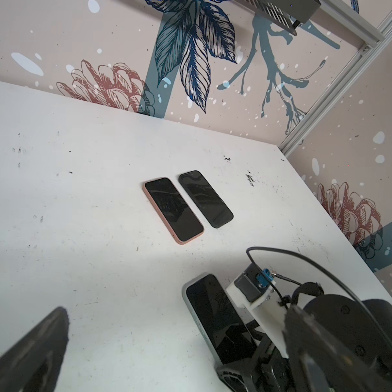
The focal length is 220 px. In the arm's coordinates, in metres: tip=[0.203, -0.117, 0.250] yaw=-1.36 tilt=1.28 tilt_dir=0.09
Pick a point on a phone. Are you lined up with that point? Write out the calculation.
Phone: at (213, 318)
Going straight down, the gripper lands at: (91, 390)
Gap right in the picture: about 0.164 m
Gap up in the picture: about 0.084 m
Picture right, in the arm's axes = (cos(yaw), sin(yaw)) = (cos(-1.36), sin(-1.36)) = (0.209, -0.978)
Picture up, in the arm's axes = (-sin(yaw), cos(yaw)) = (0.978, 0.209)
Move = gap right * picture right + gap up * picture up = 0.164 * (0.209, -0.978) + 0.084 * (0.978, 0.209) = (0.116, -0.143) m
Target = tip + move = (0.203, -0.117) + (0.116, -0.143) = (0.319, -0.260) m
Distance to move = sqrt(0.116^2 + (-0.143)^2) = 0.184 m
Lined up (within 0.02 m)? 0.184 >= 0.02, so no
